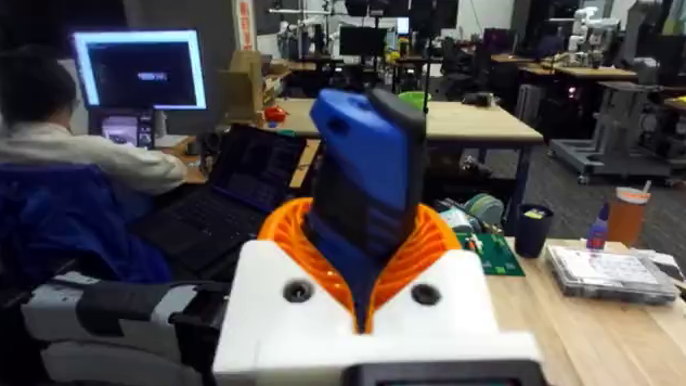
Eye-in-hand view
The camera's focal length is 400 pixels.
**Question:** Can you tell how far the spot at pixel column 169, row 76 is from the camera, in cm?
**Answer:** 182.3

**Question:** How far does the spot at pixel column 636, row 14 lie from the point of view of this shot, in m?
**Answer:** 4.016

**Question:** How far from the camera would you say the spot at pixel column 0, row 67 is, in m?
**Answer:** 1.255

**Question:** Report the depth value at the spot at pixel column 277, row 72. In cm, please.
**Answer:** 422.5

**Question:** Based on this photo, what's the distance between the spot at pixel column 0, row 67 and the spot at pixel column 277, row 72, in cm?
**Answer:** 312.6

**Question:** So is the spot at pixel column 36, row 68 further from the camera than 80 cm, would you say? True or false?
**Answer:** true

